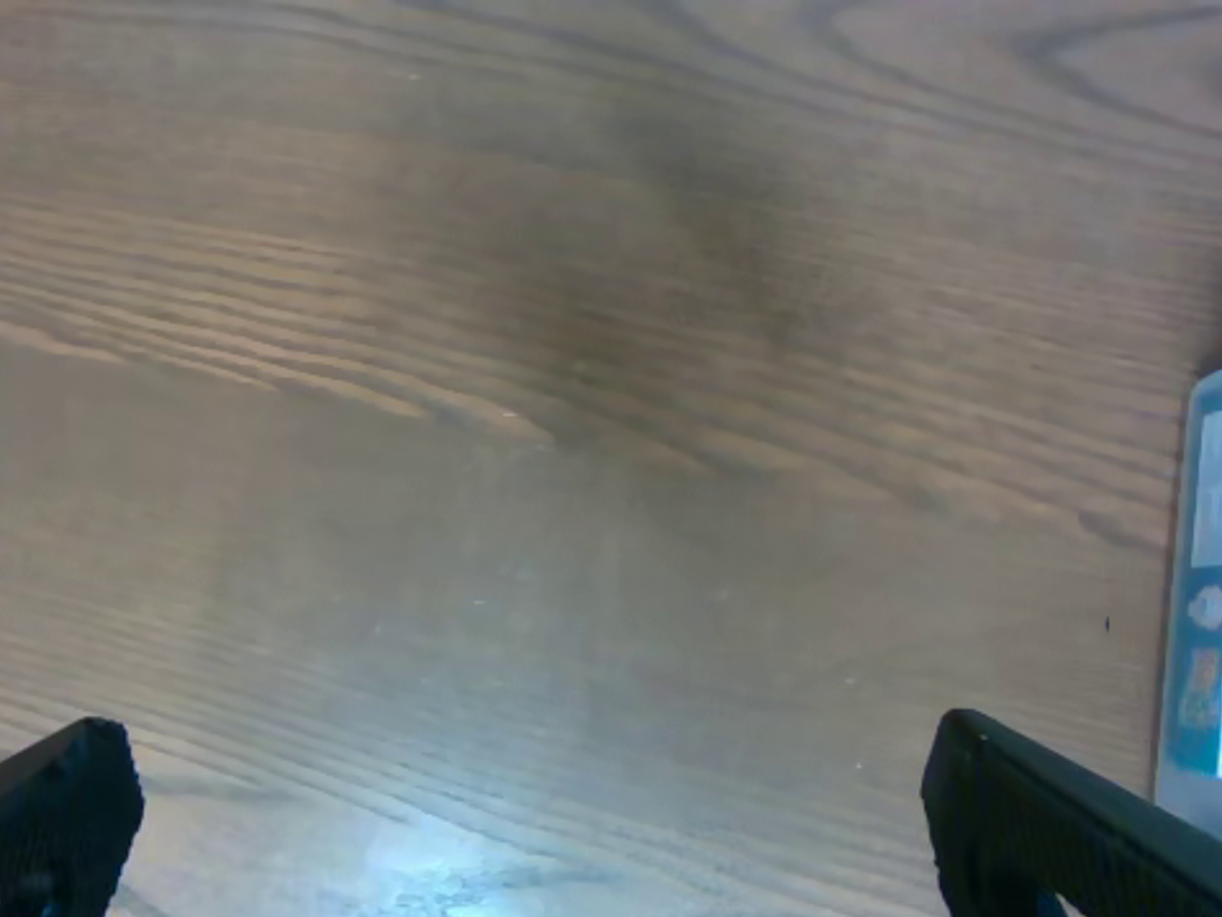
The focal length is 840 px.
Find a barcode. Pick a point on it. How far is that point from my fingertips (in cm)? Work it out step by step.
Where the fingertips would meet: at (501, 758), depth ≈ 9.5 cm
Barcode: at (1218, 427), depth ≈ 36.3 cm
Ahead = object depth - fingertip depth = 36.3 - 9.5 = 26.8 cm
Right of the fingertips ≈ 31.3 cm
Down from the fingertips ≈ -5.0 cm
Straight-line distance = √(ahead² + right² + down²) = √(26.8² + 31.3² + (-5.0)²) = 41.5 cm
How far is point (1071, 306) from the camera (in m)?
0.395
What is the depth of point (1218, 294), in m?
0.392
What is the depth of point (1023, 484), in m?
0.379
